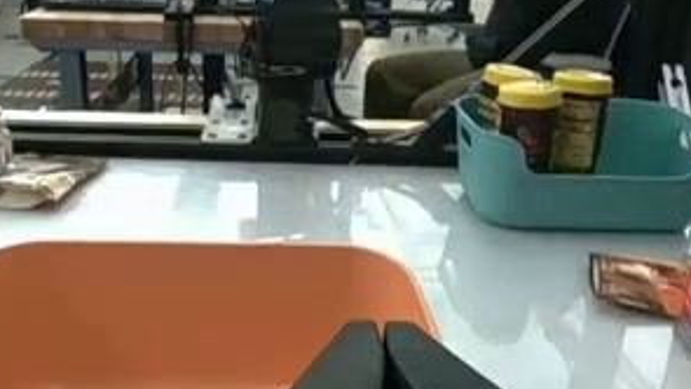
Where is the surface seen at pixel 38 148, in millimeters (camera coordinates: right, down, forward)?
(-305, -45, 743)

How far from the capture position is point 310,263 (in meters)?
0.369

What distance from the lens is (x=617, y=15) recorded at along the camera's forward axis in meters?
0.744

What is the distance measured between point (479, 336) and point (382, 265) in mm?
129

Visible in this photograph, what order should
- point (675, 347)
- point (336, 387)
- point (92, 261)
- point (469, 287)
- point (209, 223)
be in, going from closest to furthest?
point (336, 387)
point (92, 261)
point (675, 347)
point (469, 287)
point (209, 223)

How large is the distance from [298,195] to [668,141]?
335 mm

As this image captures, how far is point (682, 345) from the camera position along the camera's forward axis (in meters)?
0.459

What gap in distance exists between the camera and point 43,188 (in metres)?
0.611

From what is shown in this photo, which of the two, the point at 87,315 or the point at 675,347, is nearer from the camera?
the point at 87,315

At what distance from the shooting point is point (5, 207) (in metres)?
0.609

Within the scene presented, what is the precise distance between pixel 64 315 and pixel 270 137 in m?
0.416

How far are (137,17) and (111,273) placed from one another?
145.6 centimetres

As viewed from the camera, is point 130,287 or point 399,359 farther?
point 130,287

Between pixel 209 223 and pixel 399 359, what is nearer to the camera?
pixel 399 359

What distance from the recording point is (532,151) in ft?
2.005

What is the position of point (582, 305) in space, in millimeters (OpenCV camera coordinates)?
(156, 74, 505)

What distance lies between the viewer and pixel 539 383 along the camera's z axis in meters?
0.417

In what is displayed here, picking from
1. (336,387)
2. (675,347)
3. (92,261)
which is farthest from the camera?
(675,347)

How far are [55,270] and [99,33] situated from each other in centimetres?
146.0

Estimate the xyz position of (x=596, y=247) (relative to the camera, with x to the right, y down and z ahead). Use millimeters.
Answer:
(194, 41, 594)

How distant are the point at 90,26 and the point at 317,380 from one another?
1758mm

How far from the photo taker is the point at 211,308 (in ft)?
1.217

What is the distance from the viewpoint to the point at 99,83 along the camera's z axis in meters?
1.956
